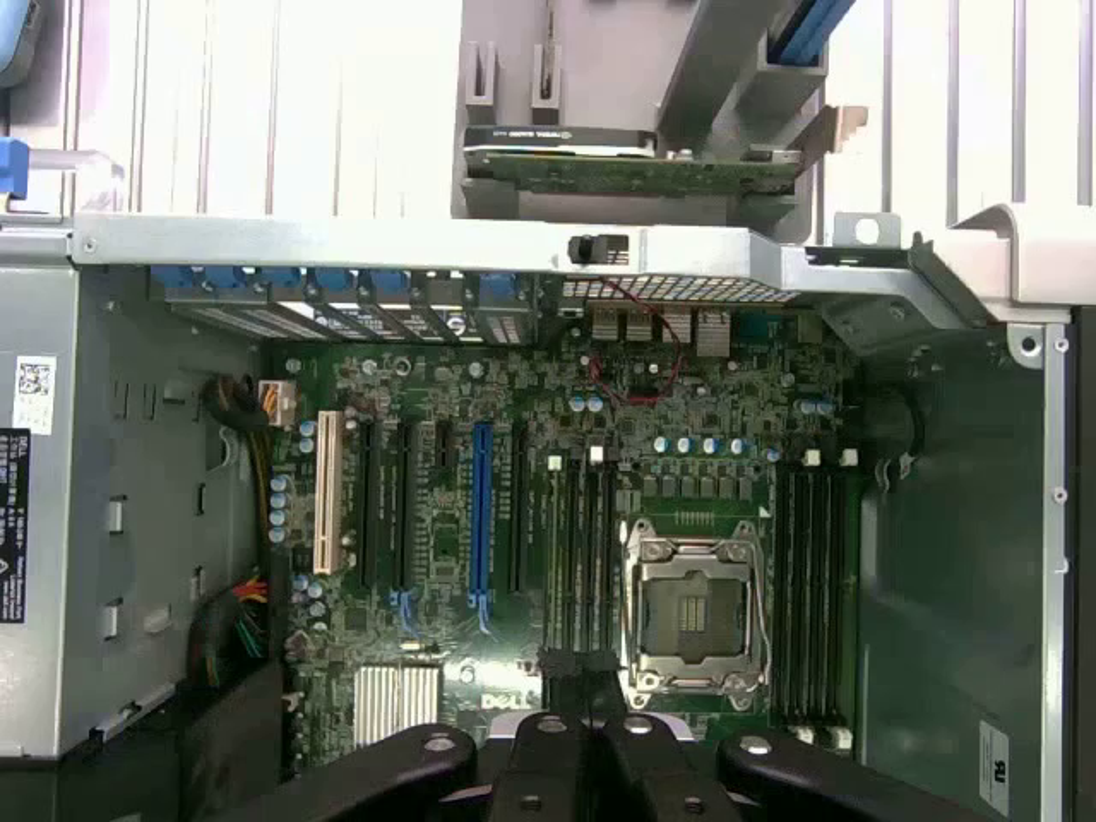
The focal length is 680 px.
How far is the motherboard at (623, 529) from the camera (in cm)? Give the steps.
Actual size ≈ 31.8 cm
Endpoints: (273, 546), (855, 518)
Size in pixels = √((855 − 273)² + (546 − 518)²) = 583 px
Distance from the camera = focal length × actual size ÷ size in pixels = 680 × 31.8 ÷ 583 = 37.1 cm
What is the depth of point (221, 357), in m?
0.33
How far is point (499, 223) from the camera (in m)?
0.22
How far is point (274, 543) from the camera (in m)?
0.37
